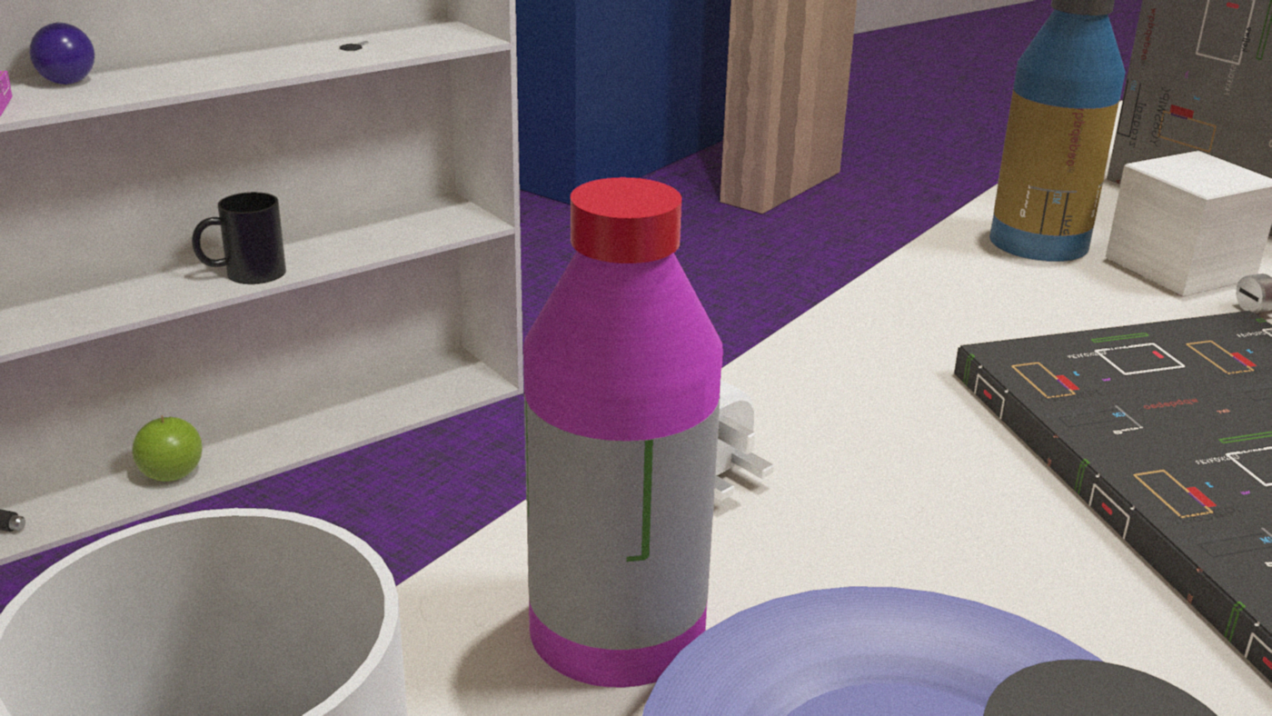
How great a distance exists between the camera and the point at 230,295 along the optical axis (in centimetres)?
156.3

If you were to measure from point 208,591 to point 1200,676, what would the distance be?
0.299m

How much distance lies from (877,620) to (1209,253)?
1.141ft

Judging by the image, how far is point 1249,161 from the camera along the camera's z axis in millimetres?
728

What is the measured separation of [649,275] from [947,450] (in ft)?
0.719

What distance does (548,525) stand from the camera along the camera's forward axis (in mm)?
379

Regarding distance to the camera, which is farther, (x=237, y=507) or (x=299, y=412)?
(x=299, y=412)

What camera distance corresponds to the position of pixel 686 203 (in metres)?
2.583

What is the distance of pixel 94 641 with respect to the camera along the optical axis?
325 millimetres

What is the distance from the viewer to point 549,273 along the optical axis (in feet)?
7.455

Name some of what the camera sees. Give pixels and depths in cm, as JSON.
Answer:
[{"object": "cube", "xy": [1190, 222], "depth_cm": 64.2}]

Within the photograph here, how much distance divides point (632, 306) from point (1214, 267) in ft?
1.400

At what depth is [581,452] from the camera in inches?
14.13

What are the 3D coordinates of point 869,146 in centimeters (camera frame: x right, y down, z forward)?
(52.5, -47.4, 291.5)

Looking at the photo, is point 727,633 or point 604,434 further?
point 727,633

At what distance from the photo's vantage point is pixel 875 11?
383.7 centimetres

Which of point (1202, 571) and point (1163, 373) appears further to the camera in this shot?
point (1163, 373)

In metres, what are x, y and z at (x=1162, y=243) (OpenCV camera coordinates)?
(0.267, -0.058, 0.660)
